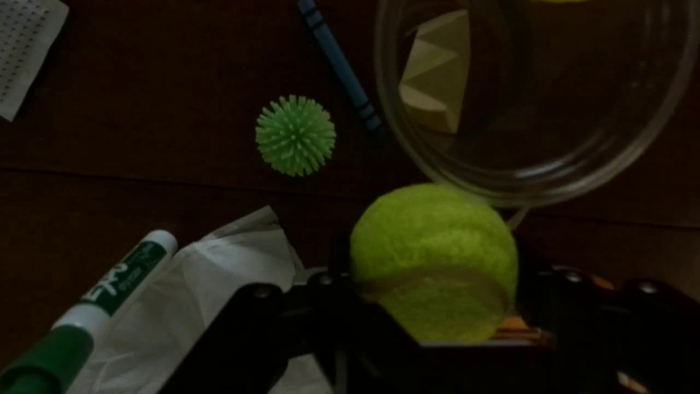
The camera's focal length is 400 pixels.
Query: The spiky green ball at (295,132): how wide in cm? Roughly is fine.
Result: 4 centimeters
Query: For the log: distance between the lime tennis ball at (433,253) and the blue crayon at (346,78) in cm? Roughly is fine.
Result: 12 centimeters
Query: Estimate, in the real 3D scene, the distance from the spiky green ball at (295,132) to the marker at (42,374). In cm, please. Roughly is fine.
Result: 13 centimeters
